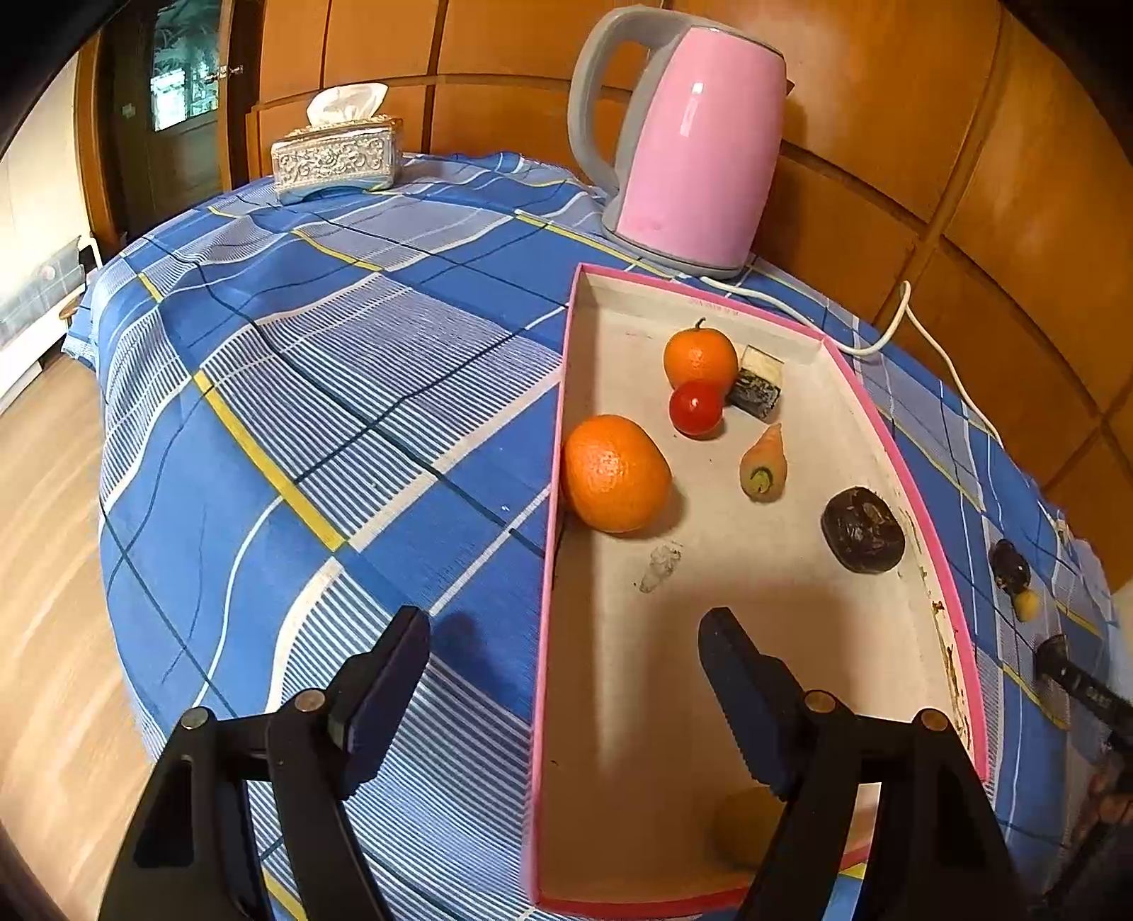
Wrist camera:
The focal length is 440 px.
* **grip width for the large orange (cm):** 3.5
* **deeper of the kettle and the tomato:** kettle
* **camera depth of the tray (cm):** 25.1
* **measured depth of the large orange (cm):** 13.5
